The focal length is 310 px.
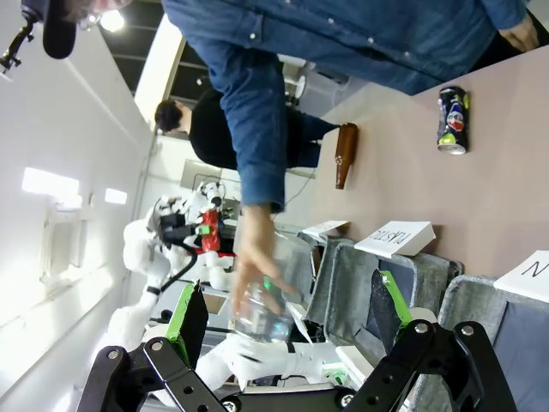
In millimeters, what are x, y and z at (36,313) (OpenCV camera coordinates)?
(-2002, 851, 1984)

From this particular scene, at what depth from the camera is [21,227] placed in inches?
70.10

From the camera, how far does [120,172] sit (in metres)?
3.900

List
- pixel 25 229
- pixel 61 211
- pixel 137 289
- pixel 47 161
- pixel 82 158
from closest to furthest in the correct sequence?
pixel 25 229
pixel 47 161
pixel 61 211
pixel 82 158
pixel 137 289

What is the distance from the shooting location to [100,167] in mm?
3180

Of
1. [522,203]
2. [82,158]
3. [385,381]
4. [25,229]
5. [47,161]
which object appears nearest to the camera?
[385,381]

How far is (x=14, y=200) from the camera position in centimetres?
165.0

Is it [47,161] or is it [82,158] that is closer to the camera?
[47,161]

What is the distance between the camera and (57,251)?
7.861 feet

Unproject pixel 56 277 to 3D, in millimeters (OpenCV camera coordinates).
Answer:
(-2038, 609, 2375)

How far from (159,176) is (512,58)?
556.4 centimetres

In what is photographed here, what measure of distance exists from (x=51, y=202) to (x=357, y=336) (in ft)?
8.603

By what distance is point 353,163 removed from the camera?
0.869m

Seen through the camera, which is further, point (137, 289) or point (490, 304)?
point (137, 289)

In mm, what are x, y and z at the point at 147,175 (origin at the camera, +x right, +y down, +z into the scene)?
(-2269, -657, 5266)

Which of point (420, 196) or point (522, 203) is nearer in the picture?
point (522, 203)

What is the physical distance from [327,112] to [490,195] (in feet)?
11.617

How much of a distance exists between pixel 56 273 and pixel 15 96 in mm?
1654

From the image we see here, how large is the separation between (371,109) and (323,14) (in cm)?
236.1

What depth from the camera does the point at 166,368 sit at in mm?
87

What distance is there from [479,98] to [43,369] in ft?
11.016

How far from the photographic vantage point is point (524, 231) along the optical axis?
321 mm

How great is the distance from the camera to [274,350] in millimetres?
901
